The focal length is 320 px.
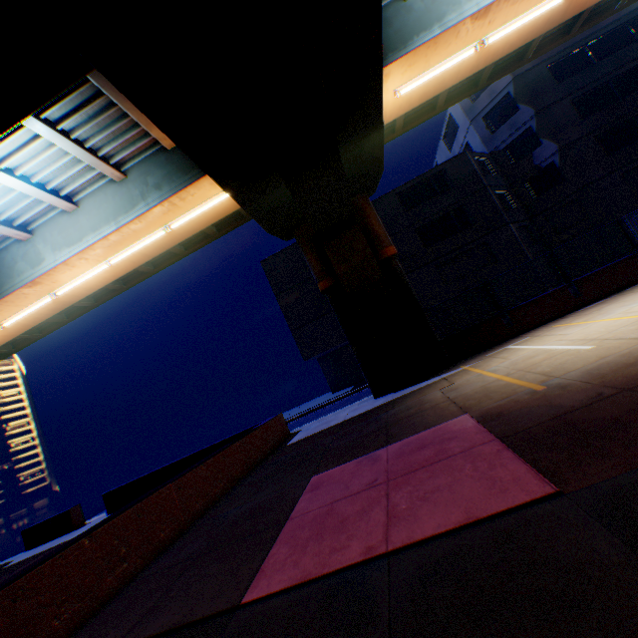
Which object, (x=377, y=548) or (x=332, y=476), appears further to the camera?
(x=332, y=476)

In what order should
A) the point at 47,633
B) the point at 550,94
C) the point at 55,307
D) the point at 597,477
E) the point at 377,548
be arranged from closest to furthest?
the point at 597,477
the point at 377,548
the point at 47,633
the point at 55,307
the point at 550,94

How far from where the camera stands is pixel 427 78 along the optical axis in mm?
8500

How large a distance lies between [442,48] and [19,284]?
43.9 ft

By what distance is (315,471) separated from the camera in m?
6.17

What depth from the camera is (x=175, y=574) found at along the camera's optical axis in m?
4.34

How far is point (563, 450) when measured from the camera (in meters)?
3.07

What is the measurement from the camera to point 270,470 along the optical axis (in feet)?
26.5

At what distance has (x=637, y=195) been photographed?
20312 millimetres

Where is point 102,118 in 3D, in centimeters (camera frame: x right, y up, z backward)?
(-508, 471, -747)

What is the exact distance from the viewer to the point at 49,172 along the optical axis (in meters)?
8.16

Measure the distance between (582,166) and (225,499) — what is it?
90.2 ft

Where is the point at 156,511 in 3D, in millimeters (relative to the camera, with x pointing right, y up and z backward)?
(-2978, -3524, -5828)

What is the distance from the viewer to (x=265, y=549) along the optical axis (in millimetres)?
3855

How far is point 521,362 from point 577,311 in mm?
5301

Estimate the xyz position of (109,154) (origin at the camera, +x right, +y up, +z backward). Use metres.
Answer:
(-5.61, 4.41, -8.53)

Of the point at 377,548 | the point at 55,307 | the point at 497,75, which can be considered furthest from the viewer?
the point at 497,75

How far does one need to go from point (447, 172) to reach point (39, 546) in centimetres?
3074

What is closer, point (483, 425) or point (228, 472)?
point (483, 425)

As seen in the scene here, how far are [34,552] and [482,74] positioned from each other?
2552cm

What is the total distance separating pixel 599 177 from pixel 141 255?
2693 cm

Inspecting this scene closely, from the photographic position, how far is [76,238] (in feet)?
30.2

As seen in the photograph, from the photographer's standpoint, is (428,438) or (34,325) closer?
(428,438)
